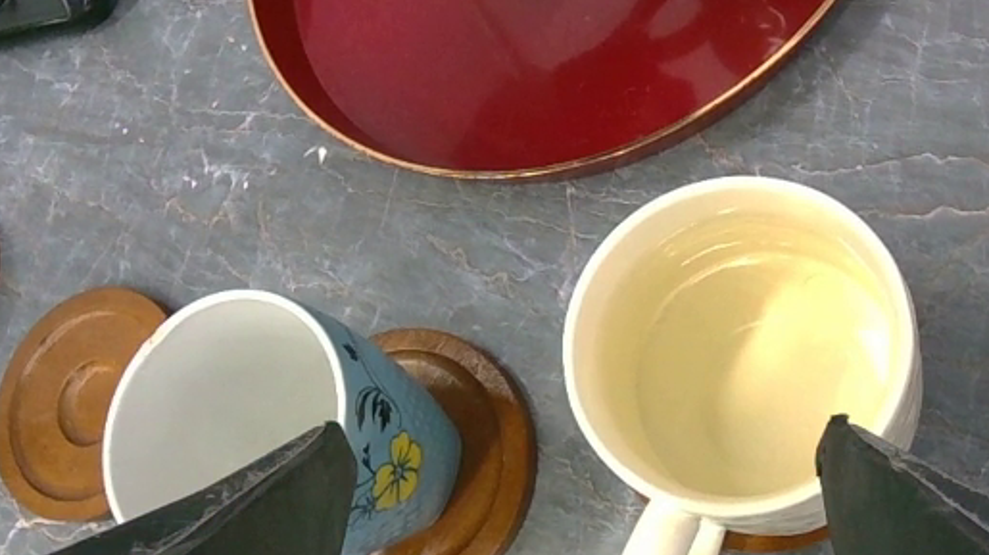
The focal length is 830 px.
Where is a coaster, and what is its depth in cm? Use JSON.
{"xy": [79, 346], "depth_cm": 39.0}
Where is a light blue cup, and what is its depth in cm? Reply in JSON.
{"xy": [248, 369], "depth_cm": 26.7}
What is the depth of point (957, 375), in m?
0.287
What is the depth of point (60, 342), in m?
0.392
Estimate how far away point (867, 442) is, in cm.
12.9
